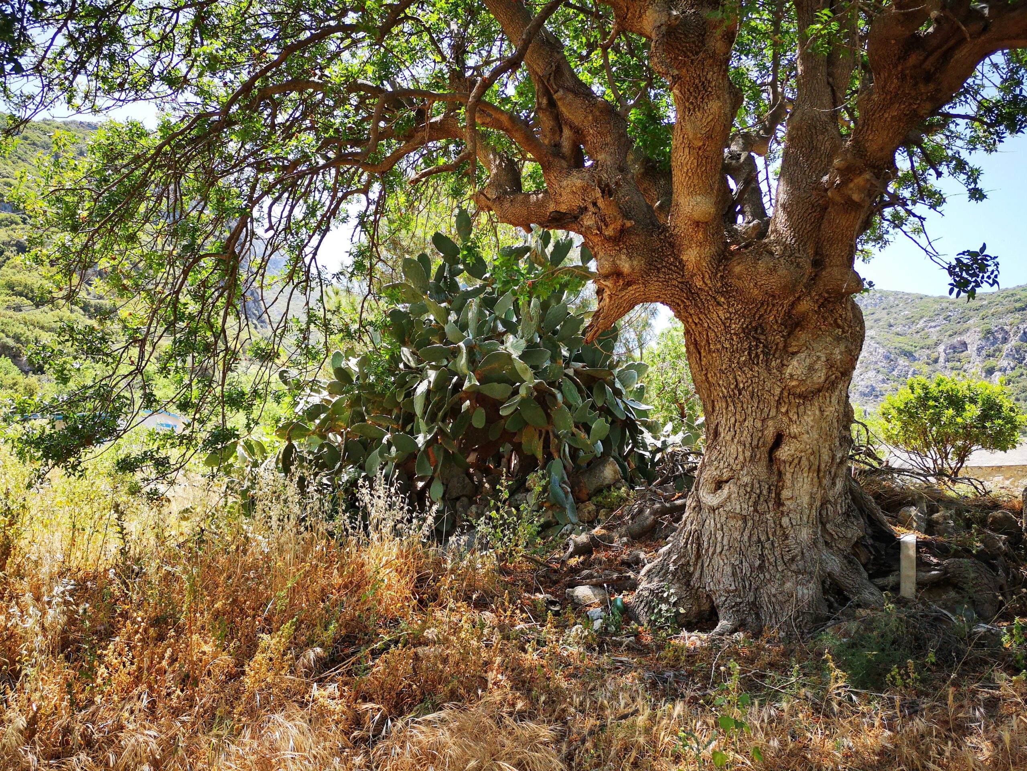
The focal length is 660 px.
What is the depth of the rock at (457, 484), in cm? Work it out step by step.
Endpoints: (455, 465), (455, 499)
True span ≈ 23.7 cm
Apparent span = 499 - 465 = 34 px
Distance from the camera = focal length × true span / apparent span = 660 × 23.7 / 34 = 460.1 cm
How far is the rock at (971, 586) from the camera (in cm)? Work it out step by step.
Endpoints: (948, 559), (995, 615)
True span ≈ 34.5 cm
Apparent span = √((995 - 948)² + (615 - 559)²) = 73 px
Distance from the camera = focal length × true span / apparent span = 660 × 34.5 / 73 = 311.9 cm
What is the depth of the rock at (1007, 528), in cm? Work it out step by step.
Endpoints: (988, 515), (1021, 535)
True span ≈ 22.3 cm
Apparent span = √((1021 - 988)² + (535 - 515)²) = 39 px
Distance from the camera = focal length × true span / apparent span = 660 × 22.3 / 39 = 377.4 cm
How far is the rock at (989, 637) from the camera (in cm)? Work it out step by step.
Endpoints: (968, 633), (1001, 642)
True span ≈ 14.2 cm
Apparent span = √((1001 - 968)² + (642 - 633)²) = 34 px
Distance from the camera = focal length × true span / apparent span = 660 × 14.2 / 34 = 275.6 cm
